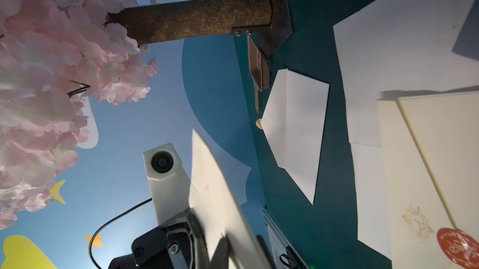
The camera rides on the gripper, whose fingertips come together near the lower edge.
**If I wanted my jaws lined up with the red seal, how far would I slide sideways?**
174 millimetres right.

**Along the gripper frame's vertical axis, how far is the cream envelope @ [440, 131] from where the gripper points?**
33 millimetres up.

**What's the remaining forward stroke to the paper @ [293, 118]?**
270 millimetres.

